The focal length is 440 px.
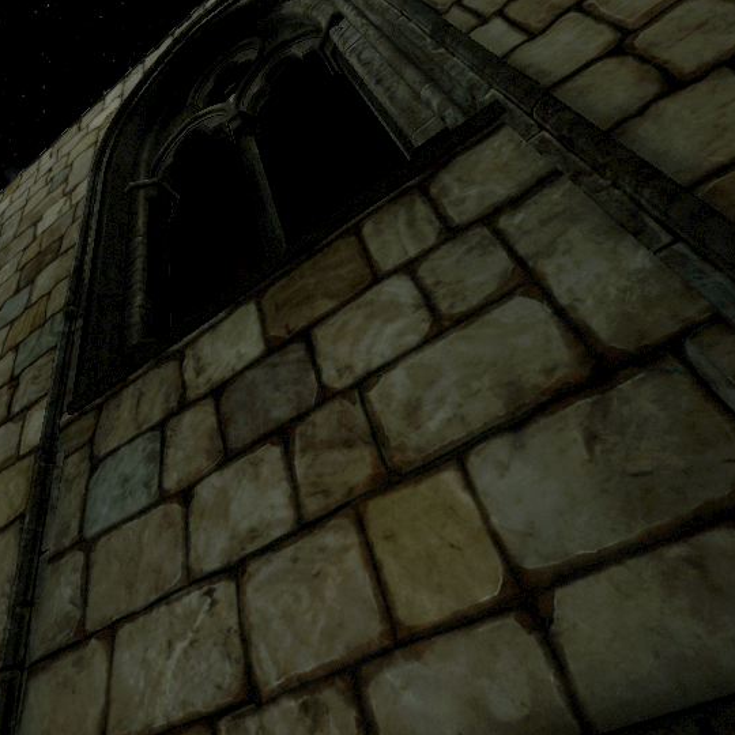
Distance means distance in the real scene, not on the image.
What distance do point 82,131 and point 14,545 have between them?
185 inches

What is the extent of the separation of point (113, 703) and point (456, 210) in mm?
1971

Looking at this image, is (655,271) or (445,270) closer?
(655,271)

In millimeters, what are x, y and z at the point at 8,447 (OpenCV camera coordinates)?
(-2008, 441, 2407)

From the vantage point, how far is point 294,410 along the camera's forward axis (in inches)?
60.5

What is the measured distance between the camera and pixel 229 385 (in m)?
1.76

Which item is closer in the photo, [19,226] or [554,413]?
[554,413]

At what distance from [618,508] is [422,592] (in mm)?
493

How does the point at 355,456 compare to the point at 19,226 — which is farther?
the point at 19,226

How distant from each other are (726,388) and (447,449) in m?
0.64

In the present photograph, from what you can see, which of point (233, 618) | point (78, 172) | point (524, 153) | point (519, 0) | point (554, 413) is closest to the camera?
point (554, 413)

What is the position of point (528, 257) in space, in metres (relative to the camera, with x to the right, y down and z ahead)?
(0.50, -0.34, 1.34)

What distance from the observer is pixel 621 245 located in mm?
1217

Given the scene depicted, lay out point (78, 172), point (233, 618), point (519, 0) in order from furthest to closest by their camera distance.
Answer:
point (78, 172) → point (519, 0) → point (233, 618)

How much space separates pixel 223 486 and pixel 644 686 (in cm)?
125

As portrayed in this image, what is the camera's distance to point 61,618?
1656 mm

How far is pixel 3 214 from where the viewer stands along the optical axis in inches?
189

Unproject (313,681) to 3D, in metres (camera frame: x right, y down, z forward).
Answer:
(-0.14, 0.79, 1.14)

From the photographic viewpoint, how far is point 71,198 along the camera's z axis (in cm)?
382

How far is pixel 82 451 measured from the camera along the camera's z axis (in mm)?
2067

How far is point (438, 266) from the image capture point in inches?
58.7

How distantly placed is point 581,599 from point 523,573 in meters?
0.12

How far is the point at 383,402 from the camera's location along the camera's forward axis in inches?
53.8
